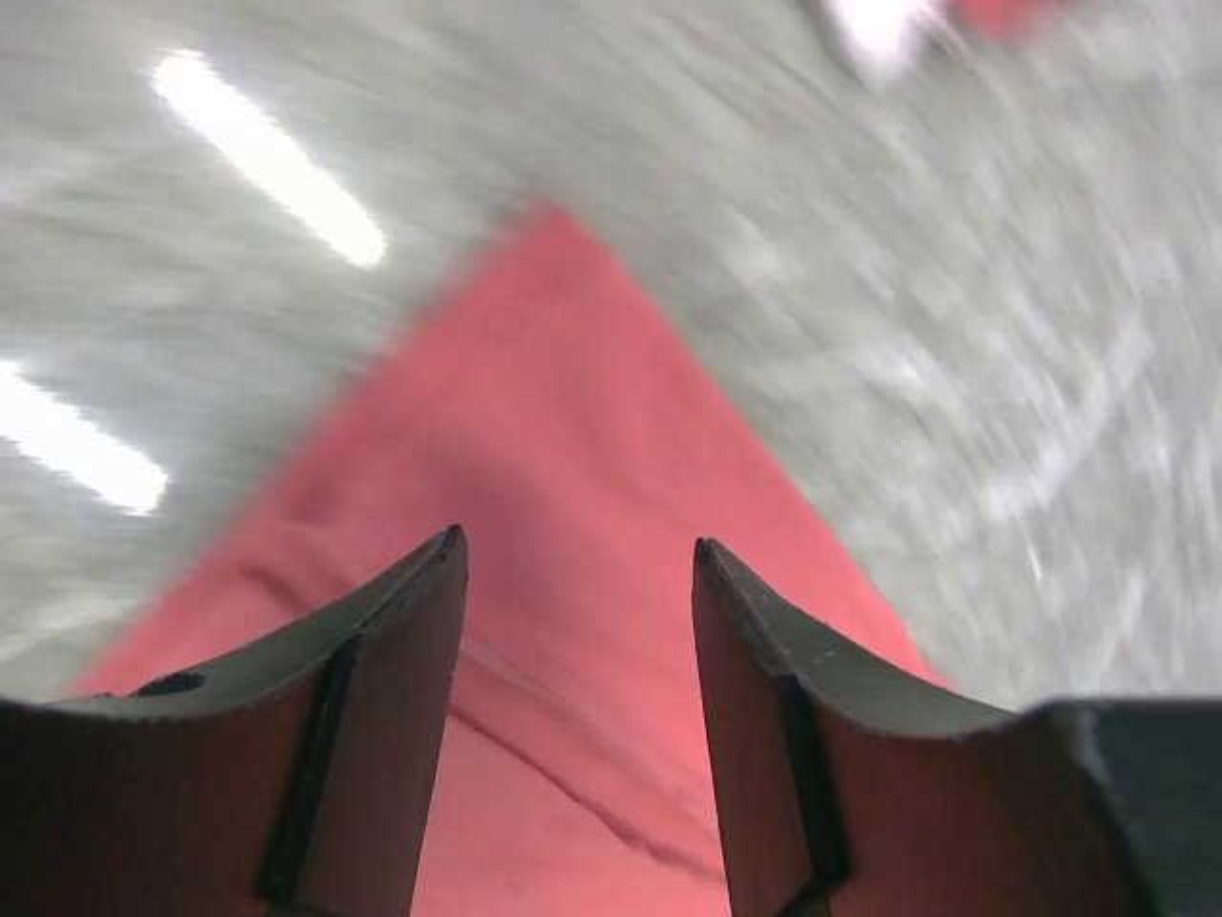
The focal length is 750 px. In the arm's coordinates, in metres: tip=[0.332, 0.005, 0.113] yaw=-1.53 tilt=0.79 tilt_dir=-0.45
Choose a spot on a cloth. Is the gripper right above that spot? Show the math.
Cloth: at (545, 419)
Spot straight below the gripper: (457, 460)
Offset right in the picture ~ 0.030 m
Offset up in the picture ~ 0.012 m
Picture right, in the arm's axes = (cos(yaw), sin(yaw)) = (cos(-1.53), sin(-1.53)) = (0.041, -0.999)
Picture up, in the arm's axes = (-sin(yaw), cos(yaw)) = (0.999, 0.041)
Move = offset right * picture right + offset up * picture up = 0.030 * (0.041, -0.999) + 0.012 * (0.999, 0.041) = (0.013, -0.029) m
Goal = tip + move = (0.332, 0.005) + (0.013, -0.029) = (0.345, -0.024) m
Length of the move = sqrt(0.013**2 + (-0.029)**2) = 0.032 m
Lined up (within 0.02 m)? 0.032 >= 0.02, so no
